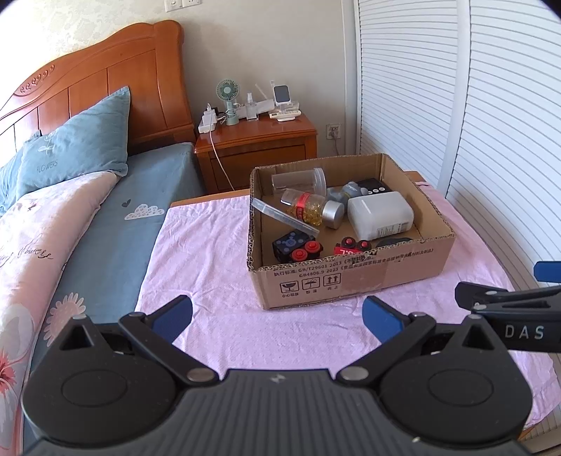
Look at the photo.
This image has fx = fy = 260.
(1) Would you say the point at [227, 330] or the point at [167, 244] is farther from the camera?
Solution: point at [167, 244]
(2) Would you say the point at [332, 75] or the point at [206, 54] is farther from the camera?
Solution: point at [332, 75]
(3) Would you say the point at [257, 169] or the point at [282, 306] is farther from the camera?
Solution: point at [257, 169]
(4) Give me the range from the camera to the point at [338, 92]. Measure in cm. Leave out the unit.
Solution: 121.9
